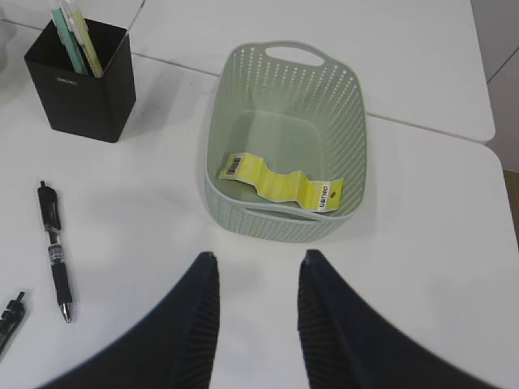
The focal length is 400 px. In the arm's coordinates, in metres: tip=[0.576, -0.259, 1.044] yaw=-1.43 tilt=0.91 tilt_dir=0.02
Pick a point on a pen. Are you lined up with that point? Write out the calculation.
Pen: at (47, 196)
Going straight down, the gripper lands at: (207, 343)
Error right in the image ≈ -0.162 m
Error up in the image ≈ 0.135 m
Image right, in the arm's axes = (cos(yaw), sin(yaw)) = (cos(-1.43), sin(-1.43)) = (0.140, -0.990)
Image up, in the arm's axes = (-sin(yaw), cos(yaw)) = (0.990, 0.140)
Move = error right × image right + error up × image up = -0.162 × (0.140, -0.990) + 0.135 × (0.990, 0.140) = (0.111, 0.179) m
Target = tip + move = (0.576, -0.259) + (0.111, 0.179) = (0.687, -0.080) m
Distance to move = √(0.111² + 0.179²) = 0.211 m
Lined up (within 0.02 m)? 0.211 ≥ 0.02, so no
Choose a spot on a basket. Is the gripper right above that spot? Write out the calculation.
Basket: at (287, 113)
Going straight down, the gripper lands at: (207, 343)
Error right in the image ≈ 0.090 m
Error up in the image ≈ 0.274 m
Image right, in the arm's axes = (cos(yaw), sin(yaw)) = (cos(-1.43), sin(-1.43)) = (0.140, -0.990)
Image up, in the arm's axes = (-sin(yaw), cos(yaw)) = (0.990, 0.140)
Move = error right × image right + error up × image up = 0.090 × (0.140, -0.990) + 0.274 × (0.990, 0.140) = (0.284, -0.051) m
Target = tip + move = (0.576, -0.259) + (0.284, -0.051) = (0.860, -0.310) m
Distance to move = √(0.284² + (-0.051)²) = 0.289 m
Lined up (within 0.02 m)? 0.289 ≥ 0.02, so no
